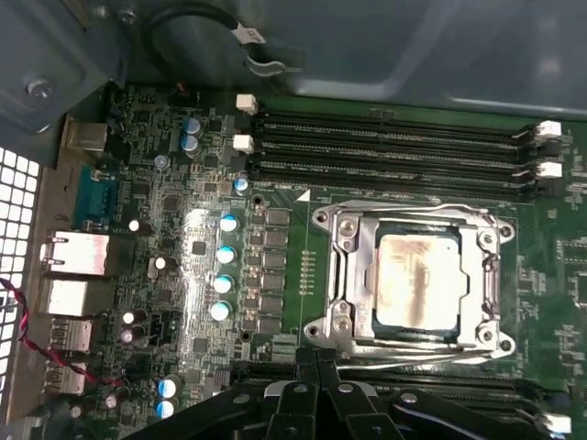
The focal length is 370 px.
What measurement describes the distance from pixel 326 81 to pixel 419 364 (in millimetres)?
146

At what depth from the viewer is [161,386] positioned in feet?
0.531

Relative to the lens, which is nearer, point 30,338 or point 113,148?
point 30,338

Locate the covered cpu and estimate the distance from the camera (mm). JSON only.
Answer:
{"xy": [417, 280], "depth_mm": 172}

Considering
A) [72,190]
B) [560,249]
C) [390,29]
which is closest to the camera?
[390,29]

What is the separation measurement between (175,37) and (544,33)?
0.141m

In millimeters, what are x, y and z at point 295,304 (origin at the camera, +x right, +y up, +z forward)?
(2, -39, 176)

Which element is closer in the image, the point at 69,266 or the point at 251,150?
the point at 69,266

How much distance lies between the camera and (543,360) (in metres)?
0.177

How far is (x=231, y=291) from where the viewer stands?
6.90 inches

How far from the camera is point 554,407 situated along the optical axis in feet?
0.519

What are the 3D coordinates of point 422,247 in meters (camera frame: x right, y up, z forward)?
(0.063, -0.011, 0.174)

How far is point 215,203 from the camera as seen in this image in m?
0.181

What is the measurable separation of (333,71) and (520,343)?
6.36 inches

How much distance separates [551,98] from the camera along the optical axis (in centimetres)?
17.7

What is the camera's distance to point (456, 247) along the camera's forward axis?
0.174 metres

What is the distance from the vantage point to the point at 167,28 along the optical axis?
5.57 inches

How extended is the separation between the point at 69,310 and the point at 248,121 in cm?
11.0
